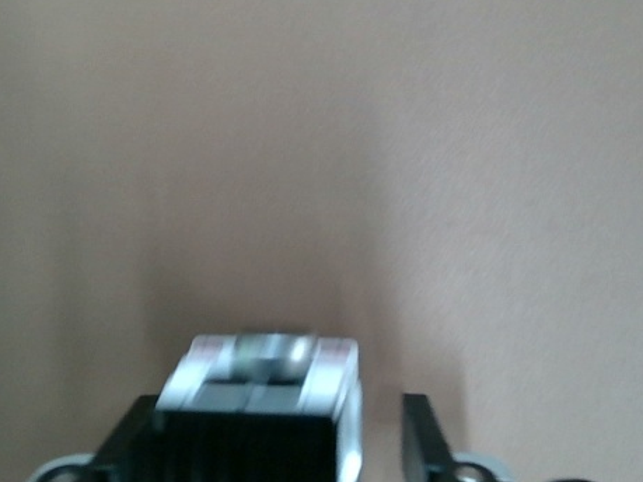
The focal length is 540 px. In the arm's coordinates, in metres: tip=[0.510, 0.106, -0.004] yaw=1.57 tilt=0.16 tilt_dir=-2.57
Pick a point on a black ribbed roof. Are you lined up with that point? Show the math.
Black ribbed roof: at (252, 472)
Where the gripper would land: (282, 415)
Offset right in the picture ≈ 0.000 m
Offset up in the picture ≈ 0.001 m
Picture right, in the arm's axes = (cos(yaw), sin(yaw)) = (cos(1.57), sin(1.57)) = (0.001, 1.000)
Picture up, in the arm's axes = (-sin(yaw), cos(yaw)) = (-1.000, 0.001)
Move = offset right × picture right + offset up × picture up = 0.000 × (0.001, 1.000) + 0.001 × (-1.000, 0.001) = (-0.001, 0.000) m
Target = tip + move = (0.510, 0.106) + (-0.001, 0.000) = (0.509, 0.106) m
Length of the move = √((-0.001)² + 0.000²) = 0.001 m
Lined up (within 0.02 m)? 0.001 < 0.02, so yes
